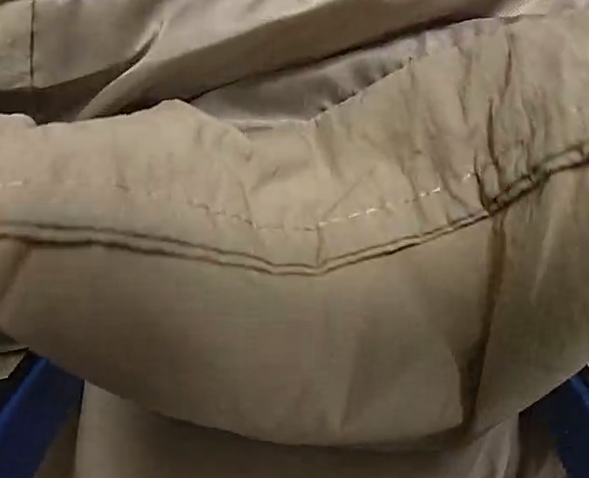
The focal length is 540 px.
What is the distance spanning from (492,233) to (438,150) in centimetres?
1.6

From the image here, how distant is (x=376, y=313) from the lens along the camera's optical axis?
8.7cm

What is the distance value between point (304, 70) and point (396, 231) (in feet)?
0.12

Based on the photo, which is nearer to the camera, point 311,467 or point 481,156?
point 481,156

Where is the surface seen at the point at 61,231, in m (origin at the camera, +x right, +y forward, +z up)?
(-0.035, 0.076, 0.000)

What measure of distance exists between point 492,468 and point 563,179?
0.07m

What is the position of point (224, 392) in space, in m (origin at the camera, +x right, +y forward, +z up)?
(-0.011, 0.084, -0.025)

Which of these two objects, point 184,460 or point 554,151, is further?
point 184,460

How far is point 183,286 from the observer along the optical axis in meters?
0.08

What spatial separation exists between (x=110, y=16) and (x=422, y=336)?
8.0cm

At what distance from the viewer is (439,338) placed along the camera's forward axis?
0.09 m

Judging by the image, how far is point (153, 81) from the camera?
0.315 ft

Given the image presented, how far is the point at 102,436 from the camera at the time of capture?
112mm

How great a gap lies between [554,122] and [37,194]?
0.08 meters

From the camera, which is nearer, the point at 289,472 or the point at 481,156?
the point at 481,156

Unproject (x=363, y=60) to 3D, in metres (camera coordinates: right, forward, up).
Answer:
(0.013, 0.098, 0.034)

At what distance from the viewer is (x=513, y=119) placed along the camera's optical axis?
79mm

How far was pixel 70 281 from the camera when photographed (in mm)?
77

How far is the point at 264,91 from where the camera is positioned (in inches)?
3.96

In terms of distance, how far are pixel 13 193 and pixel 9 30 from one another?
1.39 inches

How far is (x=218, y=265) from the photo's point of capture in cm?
8.2
